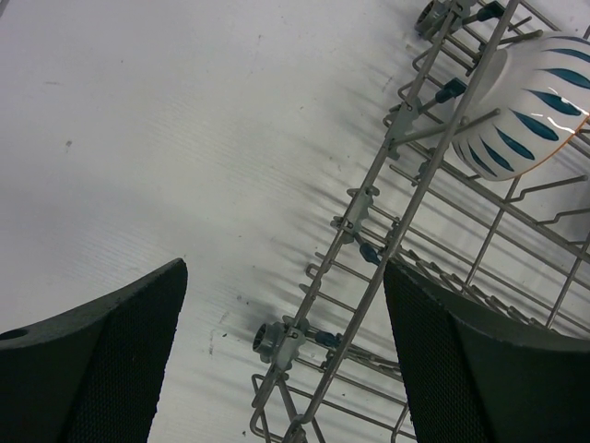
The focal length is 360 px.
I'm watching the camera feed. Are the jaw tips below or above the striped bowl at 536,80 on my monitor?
In the photo, the jaw tips are below the striped bowl at 536,80.

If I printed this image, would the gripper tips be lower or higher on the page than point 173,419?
The gripper tips are higher in the image.

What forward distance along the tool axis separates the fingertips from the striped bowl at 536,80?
5.2 in from the fingertips.

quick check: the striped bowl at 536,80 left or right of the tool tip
Confirmed: right.

